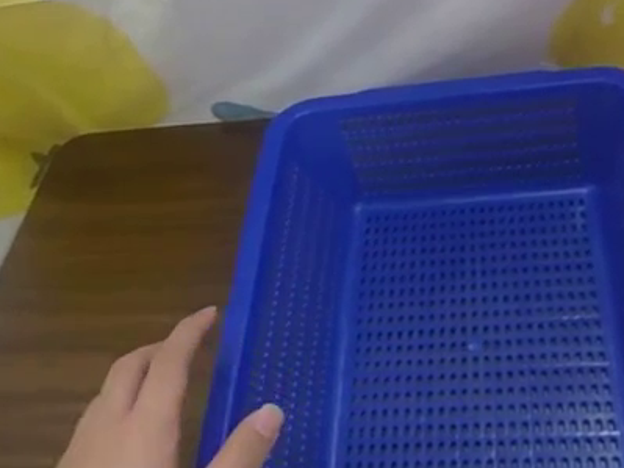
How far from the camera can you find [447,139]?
0.578 meters

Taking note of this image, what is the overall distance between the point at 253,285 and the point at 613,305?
0.774ft

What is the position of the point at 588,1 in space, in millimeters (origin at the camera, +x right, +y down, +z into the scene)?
(195, -181, 536)

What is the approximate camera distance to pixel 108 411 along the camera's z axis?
15.68 inches

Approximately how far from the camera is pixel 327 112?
0.573 meters

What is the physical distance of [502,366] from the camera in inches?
20.95

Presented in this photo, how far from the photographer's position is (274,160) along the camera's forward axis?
21.96 inches

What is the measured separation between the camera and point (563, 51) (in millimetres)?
599

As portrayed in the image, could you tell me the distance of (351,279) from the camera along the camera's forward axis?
59.9 centimetres

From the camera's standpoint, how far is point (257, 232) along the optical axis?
0.526m

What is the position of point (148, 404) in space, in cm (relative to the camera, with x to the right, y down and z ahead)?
(-7.3, 8.4, 39.3)

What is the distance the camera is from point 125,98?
0.720 meters

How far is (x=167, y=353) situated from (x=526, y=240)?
0.942 ft

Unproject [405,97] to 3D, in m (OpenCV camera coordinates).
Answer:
(0.067, -0.108, 0.562)
